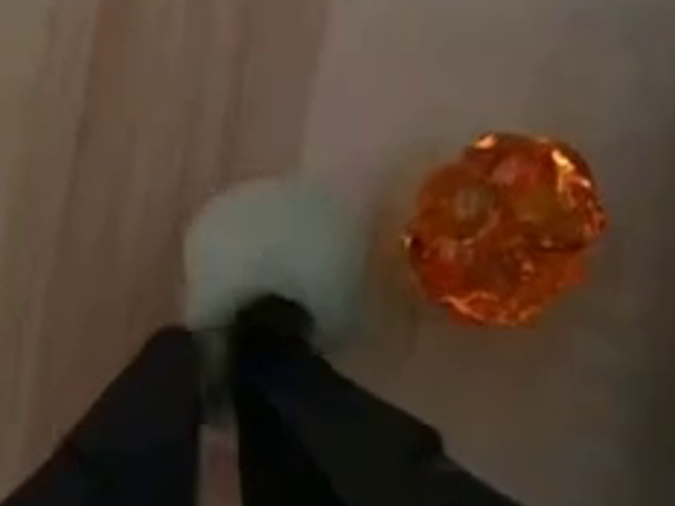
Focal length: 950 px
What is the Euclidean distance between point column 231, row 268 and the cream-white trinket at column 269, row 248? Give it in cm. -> 0.5 cm.
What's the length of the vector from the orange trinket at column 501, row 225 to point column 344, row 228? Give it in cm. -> 1.8 cm.
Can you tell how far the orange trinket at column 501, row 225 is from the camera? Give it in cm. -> 11.1 cm.
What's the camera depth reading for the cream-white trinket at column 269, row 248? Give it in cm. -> 11.0 cm.
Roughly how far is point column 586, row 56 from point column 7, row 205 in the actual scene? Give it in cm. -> 7.4 cm.
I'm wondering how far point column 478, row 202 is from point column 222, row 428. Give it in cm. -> 3.9 cm.
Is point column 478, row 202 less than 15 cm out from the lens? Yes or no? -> Yes.
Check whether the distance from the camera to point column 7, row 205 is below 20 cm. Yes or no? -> Yes.
